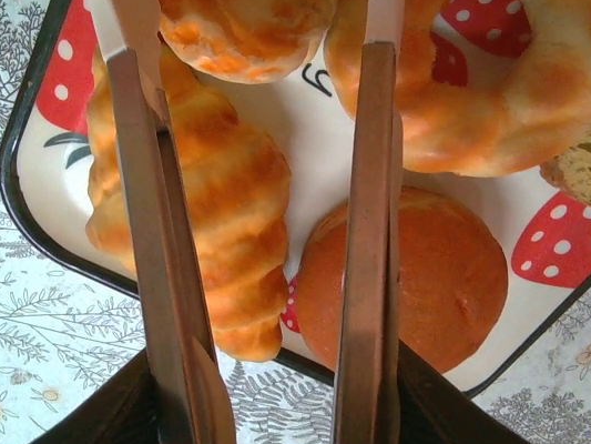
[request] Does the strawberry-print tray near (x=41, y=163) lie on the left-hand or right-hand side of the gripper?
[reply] Left, as far as I can tell.
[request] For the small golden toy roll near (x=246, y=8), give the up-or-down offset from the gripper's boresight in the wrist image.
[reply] It's 2.7 inches up.
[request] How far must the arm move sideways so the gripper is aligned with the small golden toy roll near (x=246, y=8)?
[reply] Close to 0.3 inches to the left.
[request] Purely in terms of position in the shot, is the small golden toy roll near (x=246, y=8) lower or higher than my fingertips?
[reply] The small golden toy roll near (x=246, y=8) is higher in the shot.
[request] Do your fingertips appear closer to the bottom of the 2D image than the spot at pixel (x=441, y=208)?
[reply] Yes.
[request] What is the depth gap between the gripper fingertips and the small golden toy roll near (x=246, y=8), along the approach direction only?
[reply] Approx. 2.9 inches.
